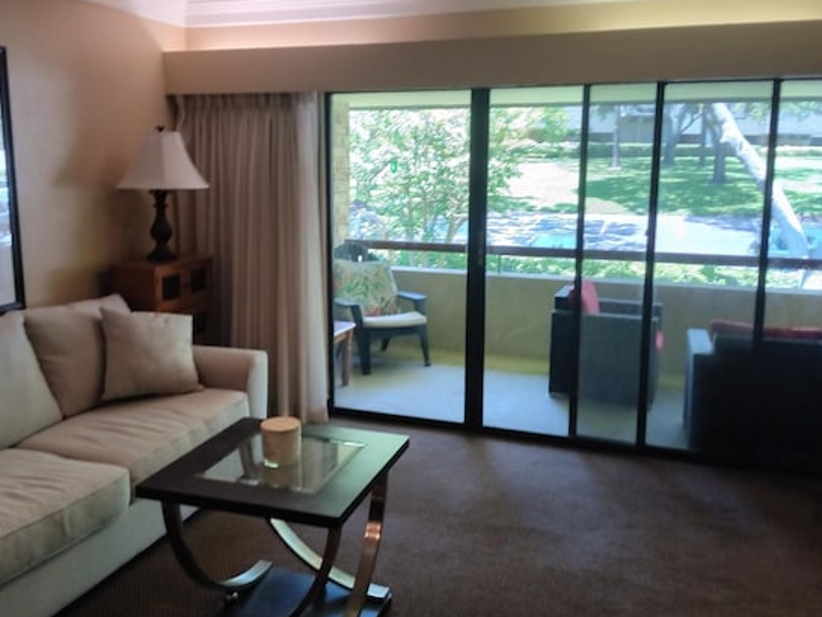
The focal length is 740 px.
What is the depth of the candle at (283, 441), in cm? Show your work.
Opposite edges: (281, 416), (281, 466)
Actual size ≈ 17.3 cm
Apparent size = 466 - 416 = 50 px
Distance = focal length * actual size / apparent size = 740 * 17.3 / 50 = 256.0 cm
